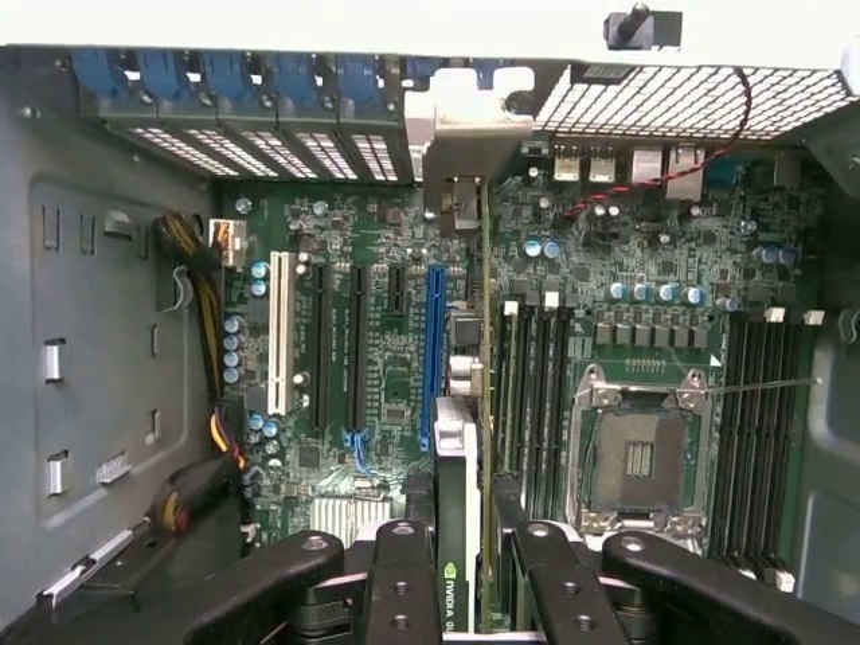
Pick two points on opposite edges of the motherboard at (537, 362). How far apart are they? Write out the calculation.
Actual size ~ 27.6 cm
Edge pixels: (224, 379), (737, 352)
Size in the image = sqrt((737 - 224)**2 + (379 - 352)**2) = 514 px
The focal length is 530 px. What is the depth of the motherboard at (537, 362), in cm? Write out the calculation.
Distance from the camera = focal length * actual size / size in the image = 530 * 27.6 / 514 = 28.5 cm
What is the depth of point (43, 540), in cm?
17.0
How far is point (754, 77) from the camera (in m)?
0.173
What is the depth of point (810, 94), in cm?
18.4
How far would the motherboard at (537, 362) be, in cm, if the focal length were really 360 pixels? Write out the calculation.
Distance from the camera = focal length * actual size / size in the image = 360 * 27.6 / 514 = 19.3 cm
